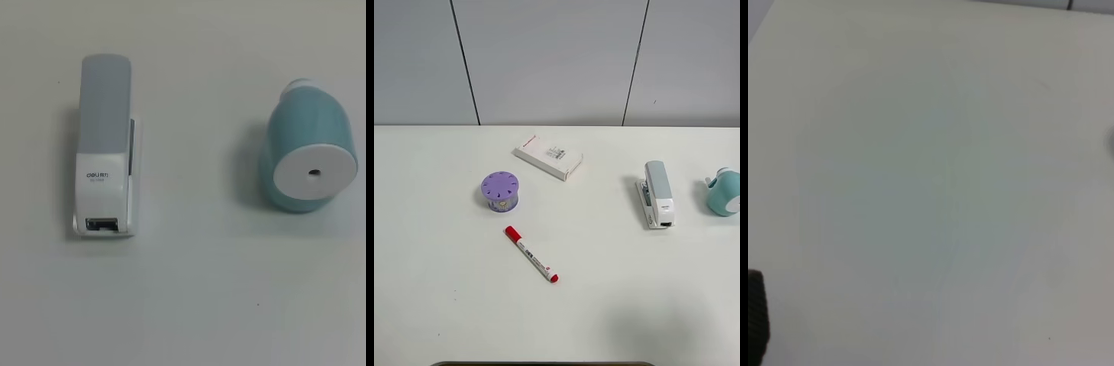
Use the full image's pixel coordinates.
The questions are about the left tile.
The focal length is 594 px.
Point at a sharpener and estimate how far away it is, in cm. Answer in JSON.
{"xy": [311, 147], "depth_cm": 40.0}
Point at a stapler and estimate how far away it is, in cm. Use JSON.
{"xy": [104, 145], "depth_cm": 43.1}
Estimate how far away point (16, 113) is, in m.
0.533
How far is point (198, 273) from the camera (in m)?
0.440
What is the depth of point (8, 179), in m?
0.487
